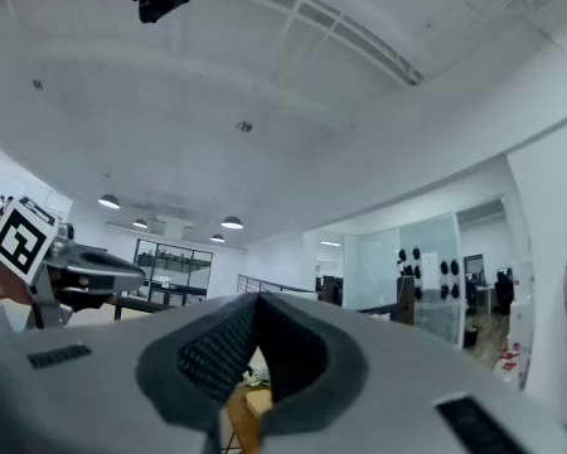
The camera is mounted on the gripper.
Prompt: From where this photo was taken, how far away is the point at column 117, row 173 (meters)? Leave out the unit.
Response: 3.63

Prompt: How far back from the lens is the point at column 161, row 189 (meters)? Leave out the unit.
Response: 4.59

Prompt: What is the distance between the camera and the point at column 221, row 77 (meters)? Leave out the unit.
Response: 1.93

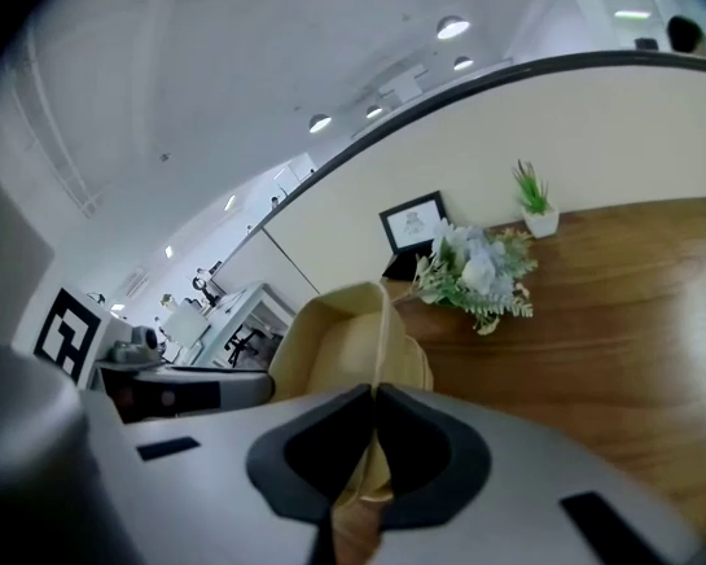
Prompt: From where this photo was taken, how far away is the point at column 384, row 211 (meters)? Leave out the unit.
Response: 0.45

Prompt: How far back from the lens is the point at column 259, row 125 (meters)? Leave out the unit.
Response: 3.34

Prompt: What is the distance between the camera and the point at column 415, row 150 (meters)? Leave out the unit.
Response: 0.33

